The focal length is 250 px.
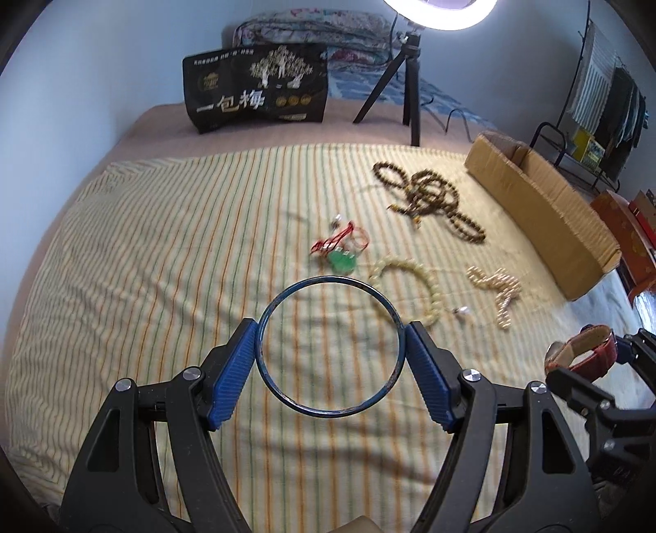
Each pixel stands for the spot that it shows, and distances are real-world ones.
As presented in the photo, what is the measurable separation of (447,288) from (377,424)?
119 mm

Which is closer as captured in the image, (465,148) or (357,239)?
(357,239)

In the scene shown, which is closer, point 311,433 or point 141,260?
point 311,433

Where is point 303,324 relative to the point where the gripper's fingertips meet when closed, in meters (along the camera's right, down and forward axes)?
(-0.016, 0.008, 0.033)

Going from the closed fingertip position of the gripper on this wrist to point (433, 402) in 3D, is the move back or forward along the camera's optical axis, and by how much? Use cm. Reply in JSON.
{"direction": "back", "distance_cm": 5.6}

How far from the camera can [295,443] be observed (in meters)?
0.116

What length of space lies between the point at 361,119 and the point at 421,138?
0.375 ft

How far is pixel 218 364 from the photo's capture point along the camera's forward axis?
0.259 ft

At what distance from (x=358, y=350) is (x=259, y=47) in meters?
0.425

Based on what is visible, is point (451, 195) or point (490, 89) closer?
point (451, 195)

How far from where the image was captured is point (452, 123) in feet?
1.625

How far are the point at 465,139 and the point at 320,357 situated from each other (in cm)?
51.8

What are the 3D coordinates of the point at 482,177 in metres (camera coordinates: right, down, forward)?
(0.214, -0.114, 0.292)

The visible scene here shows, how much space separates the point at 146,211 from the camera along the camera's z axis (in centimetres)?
21.3

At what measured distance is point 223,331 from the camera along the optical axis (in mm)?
154

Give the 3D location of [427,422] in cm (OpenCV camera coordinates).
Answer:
(6.1, 10.2, 12.6)

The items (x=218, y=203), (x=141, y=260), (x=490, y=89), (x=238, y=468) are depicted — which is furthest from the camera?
(x=490, y=89)

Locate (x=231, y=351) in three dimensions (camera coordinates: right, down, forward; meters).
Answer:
(-0.037, 0.035, 0.087)

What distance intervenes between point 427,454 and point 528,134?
98.63 inches

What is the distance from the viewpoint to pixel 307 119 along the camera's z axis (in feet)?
1.247

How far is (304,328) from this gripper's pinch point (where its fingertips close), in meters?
0.036

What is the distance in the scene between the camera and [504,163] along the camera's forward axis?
0.240 m

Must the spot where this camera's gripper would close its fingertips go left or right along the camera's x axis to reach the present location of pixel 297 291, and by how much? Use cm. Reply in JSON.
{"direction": "left", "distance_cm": 2.2}

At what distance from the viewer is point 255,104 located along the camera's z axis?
1.056 feet

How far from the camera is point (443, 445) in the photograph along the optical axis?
115mm

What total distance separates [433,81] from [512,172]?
1.626m

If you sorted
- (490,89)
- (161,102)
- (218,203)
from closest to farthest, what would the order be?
(218,203) → (161,102) → (490,89)
